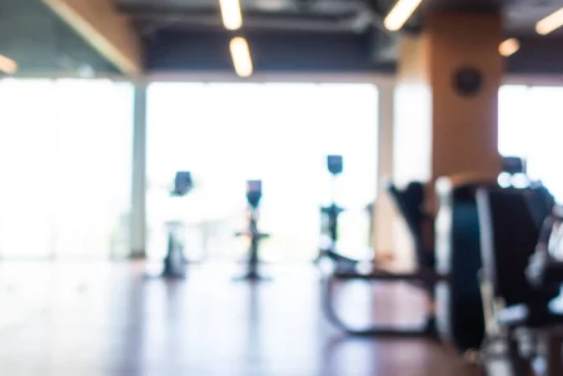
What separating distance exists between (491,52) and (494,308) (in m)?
5.55

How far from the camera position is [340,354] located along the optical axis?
14.1 ft

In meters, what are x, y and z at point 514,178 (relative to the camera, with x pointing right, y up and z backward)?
(2.52, 0.10, -7.12)

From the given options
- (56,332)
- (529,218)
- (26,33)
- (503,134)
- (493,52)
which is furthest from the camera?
(503,134)

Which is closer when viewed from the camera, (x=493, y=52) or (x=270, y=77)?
(x=493, y=52)

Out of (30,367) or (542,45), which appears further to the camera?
(542,45)

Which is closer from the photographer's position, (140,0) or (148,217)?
(140,0)

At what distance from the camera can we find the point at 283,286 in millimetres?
7934

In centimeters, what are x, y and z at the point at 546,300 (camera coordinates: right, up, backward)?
(117, -49, -291)

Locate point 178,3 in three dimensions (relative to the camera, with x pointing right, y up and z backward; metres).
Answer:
(-1.45, 2.60, -9.18)

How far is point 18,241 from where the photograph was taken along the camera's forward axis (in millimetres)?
6410

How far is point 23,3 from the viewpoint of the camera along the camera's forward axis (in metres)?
5.75

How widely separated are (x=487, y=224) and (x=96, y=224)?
6704mm

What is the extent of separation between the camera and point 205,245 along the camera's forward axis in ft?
37.8

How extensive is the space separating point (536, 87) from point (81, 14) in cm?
792

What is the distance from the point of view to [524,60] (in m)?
11.1

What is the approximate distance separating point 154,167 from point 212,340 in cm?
687

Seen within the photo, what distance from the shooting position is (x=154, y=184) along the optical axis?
36.3 feet

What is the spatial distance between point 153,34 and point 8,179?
5798 mm

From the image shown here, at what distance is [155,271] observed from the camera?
30.5 ft

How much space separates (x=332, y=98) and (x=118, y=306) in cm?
640

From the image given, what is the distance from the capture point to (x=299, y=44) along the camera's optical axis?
10971mm

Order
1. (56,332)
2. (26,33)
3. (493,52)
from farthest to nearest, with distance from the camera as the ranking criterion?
(493,52) > (26,33) > (56,332)
